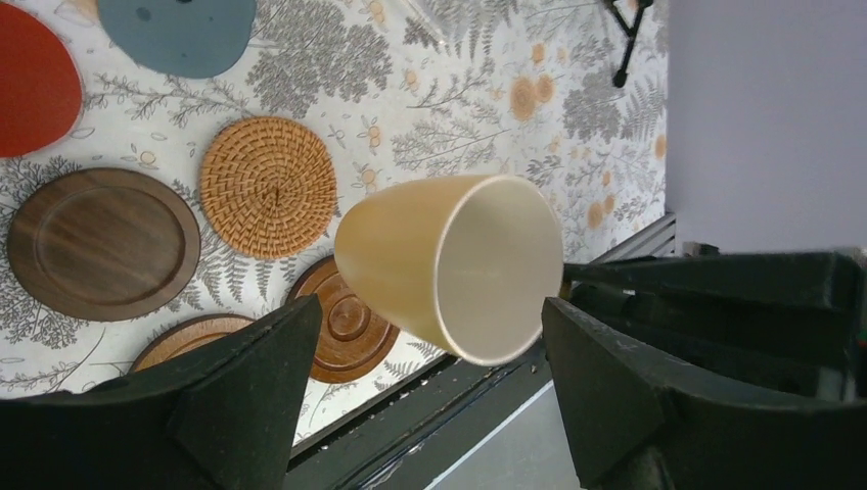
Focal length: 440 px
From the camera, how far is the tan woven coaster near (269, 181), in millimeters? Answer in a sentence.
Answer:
From the lens, the tan woven coaster near (269, 181) is about 305 millimeters away.
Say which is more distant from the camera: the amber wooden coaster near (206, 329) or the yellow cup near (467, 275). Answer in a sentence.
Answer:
Between the amber wooden coaster near (206, 329) and the yellow cup near (467, 275), the one lying at greater depth is the amber wooden coaster.
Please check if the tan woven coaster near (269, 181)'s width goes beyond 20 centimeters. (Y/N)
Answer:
N.
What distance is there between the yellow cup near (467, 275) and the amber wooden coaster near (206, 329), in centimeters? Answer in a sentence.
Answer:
The distance of the yellow cup near (467, 275) from the amber wooden coaster near (206, 329) is about 18.4 centimeters.
